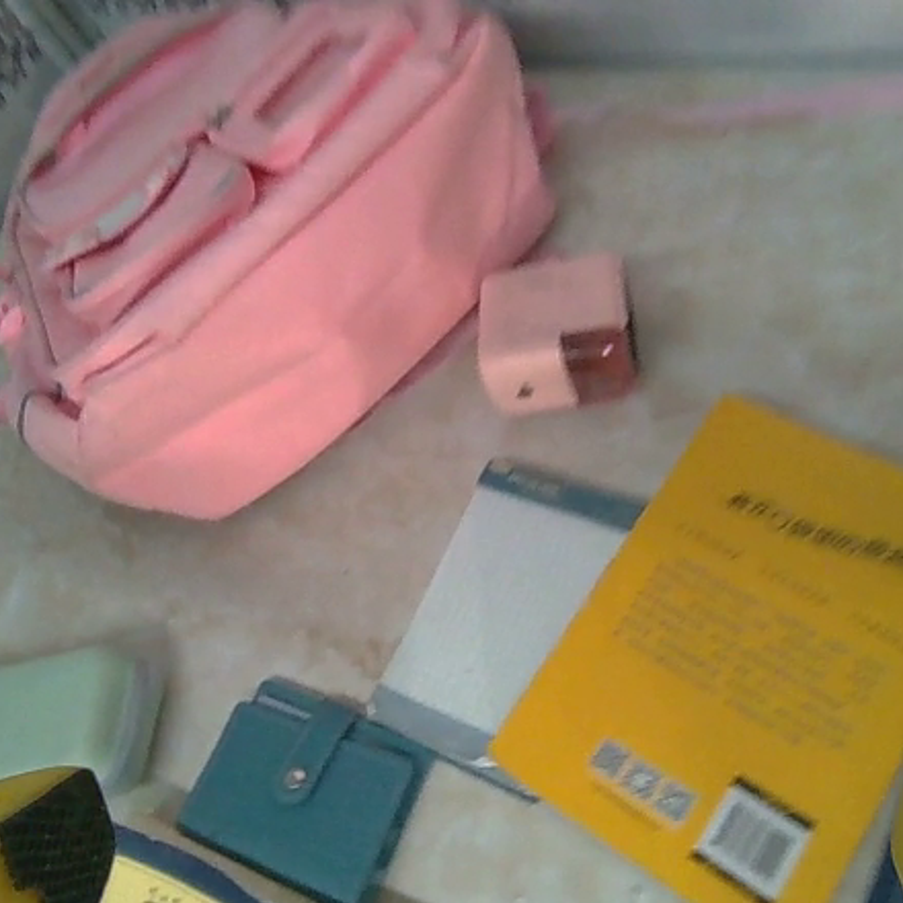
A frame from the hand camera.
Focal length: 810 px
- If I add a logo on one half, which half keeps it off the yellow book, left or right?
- Left
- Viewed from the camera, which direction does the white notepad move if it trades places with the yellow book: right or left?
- Right
